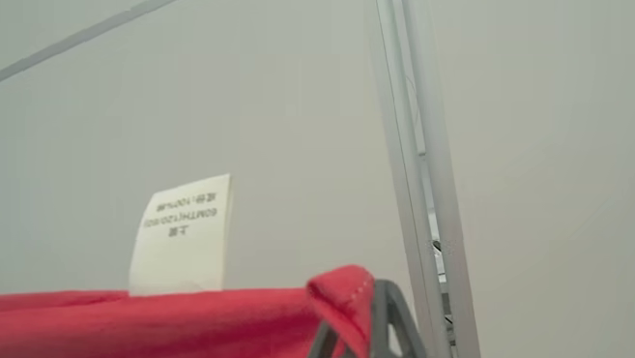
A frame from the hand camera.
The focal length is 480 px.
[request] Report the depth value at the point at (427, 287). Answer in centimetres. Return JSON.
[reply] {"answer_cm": 57.3}
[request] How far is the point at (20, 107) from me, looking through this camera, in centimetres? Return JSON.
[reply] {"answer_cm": 93.6}
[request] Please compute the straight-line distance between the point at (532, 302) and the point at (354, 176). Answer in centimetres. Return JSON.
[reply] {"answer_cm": 26.5}
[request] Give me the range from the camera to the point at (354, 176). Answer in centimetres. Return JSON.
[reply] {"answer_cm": 60.4}
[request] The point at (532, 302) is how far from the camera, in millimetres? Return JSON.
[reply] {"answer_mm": 535}
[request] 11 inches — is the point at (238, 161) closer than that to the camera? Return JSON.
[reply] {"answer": false}
